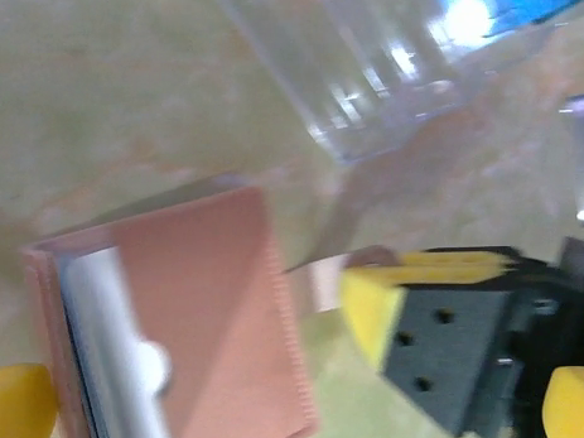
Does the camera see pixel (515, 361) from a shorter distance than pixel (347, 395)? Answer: yes
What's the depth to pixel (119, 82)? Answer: I'd say 176 millimeters.
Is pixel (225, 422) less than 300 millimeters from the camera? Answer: yes
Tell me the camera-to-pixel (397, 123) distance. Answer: Depth: 258 millimeters.
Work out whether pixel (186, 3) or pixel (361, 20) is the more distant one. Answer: It's pixel (361, 20).
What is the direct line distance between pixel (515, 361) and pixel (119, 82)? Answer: 166 millimeters or so.
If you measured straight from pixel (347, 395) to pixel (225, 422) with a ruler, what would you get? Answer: About 118 millimeters.
